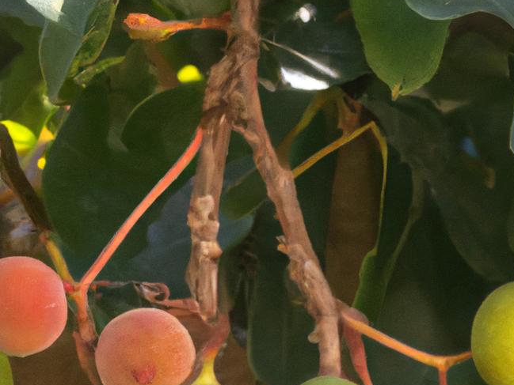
How long would the fruit stem at column 124, row 232 be if I held it up to a ruler? Use m.
0.059
The fruit stem at column 124, row 232 width? Use m.
0.003
